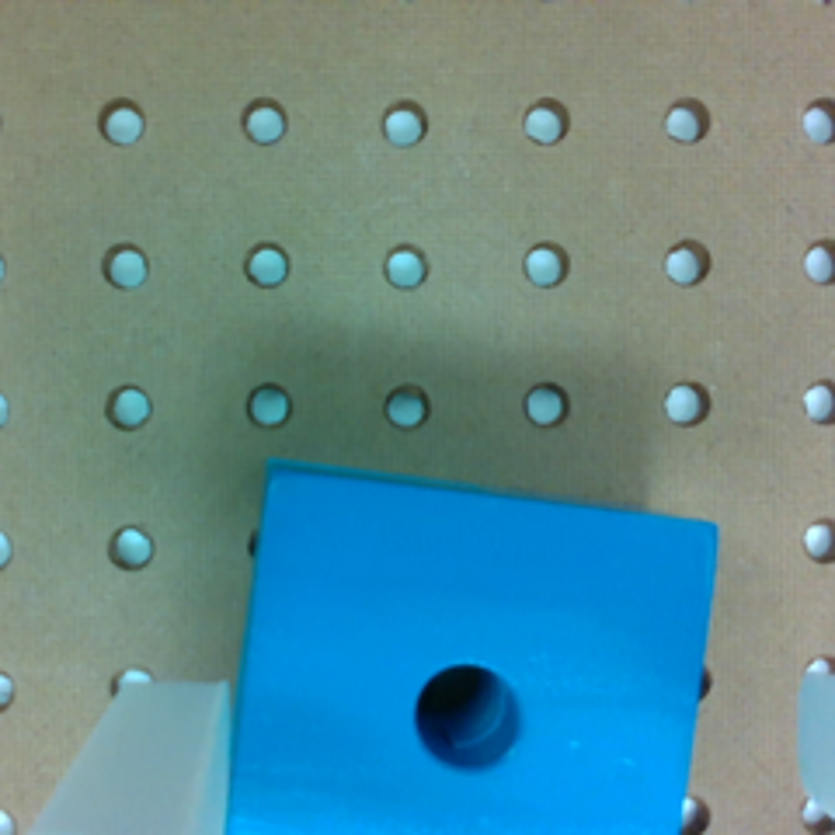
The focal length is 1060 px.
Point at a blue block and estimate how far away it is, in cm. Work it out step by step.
Position in the image: (558, 617)
Opposite edges: (248, 647), (696, 704)
Span in the image = √((696 - 248)² + (704 - 647)²) = 452 px
Actual span ≈ 7.0 cm
Depth = focal length · actual span / span in the image = 1060 · 7.0 / 452 = 16.4 cm
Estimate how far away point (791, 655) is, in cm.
19.7
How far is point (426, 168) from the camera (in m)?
0.192
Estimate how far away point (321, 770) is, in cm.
16.5
